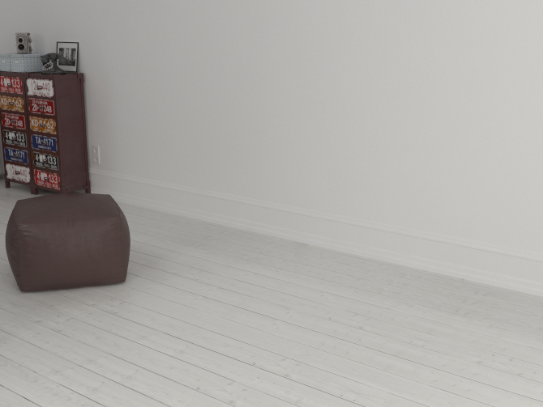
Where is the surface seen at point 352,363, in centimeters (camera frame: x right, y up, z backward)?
(32, -64, -284)

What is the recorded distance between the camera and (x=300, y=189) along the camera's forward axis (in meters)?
4.37

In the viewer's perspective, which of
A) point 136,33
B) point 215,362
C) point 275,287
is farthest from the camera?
point 136,33

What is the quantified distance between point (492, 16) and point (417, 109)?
1.90ft

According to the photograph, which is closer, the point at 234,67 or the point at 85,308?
the point at 85,308

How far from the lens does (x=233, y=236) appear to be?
452 cm

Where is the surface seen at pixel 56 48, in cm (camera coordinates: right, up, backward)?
(-165, 119, -550)

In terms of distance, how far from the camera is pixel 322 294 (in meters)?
3.56

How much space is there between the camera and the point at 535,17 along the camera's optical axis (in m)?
3.40

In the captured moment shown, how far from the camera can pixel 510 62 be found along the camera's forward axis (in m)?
3.50

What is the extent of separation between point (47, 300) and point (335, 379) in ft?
5.00

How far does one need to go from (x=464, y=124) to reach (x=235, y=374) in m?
1.80

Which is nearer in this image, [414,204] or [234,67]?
[414,204]

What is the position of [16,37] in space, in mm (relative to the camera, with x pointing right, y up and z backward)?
(-1935, 1260, -5427)

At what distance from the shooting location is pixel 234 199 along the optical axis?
4685 millimetres

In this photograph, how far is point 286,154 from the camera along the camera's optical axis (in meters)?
4.38

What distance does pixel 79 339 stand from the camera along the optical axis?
3005mm

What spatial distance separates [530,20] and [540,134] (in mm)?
527

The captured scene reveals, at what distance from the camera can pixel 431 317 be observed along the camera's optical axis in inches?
130

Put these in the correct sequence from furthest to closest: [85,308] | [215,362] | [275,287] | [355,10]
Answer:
1. [355,10]
2. [275,287]
3. [85,308]
4. [215,362]

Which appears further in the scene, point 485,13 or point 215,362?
point 485,13

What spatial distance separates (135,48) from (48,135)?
97 cm

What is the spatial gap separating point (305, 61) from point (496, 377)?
2155 millimetres
